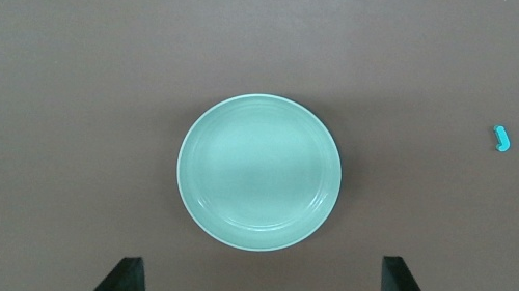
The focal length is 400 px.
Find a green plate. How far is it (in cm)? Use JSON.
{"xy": [260, 169], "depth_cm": 50.6}
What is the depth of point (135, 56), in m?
0.49
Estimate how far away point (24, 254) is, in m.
0.53
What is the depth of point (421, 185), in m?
0.51
